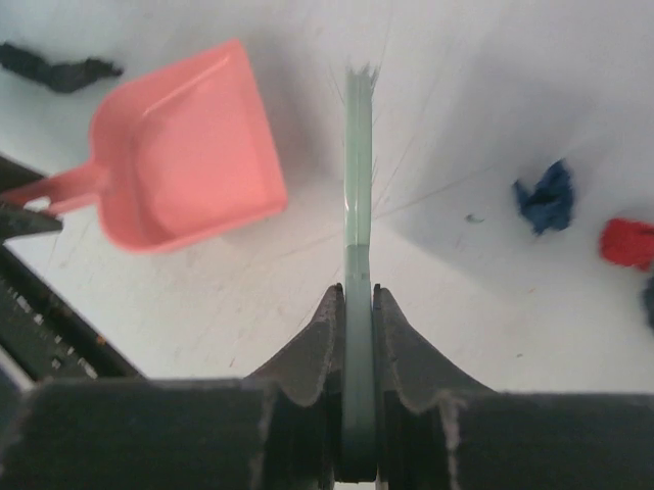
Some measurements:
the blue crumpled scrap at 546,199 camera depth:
10.6 inches.
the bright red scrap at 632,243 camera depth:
10.2 inches.
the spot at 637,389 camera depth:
10.2 inches.
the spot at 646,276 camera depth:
10.4 inches.
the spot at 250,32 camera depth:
15.4 inches.
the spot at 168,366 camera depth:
14.7 inches.
